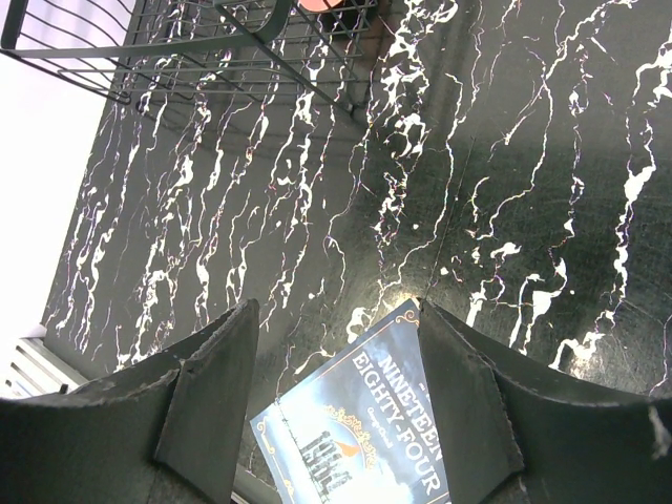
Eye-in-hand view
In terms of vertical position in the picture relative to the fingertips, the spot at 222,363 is further down.
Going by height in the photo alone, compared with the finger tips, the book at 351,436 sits lower.
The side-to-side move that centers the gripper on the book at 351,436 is 1 centimetre to the right.
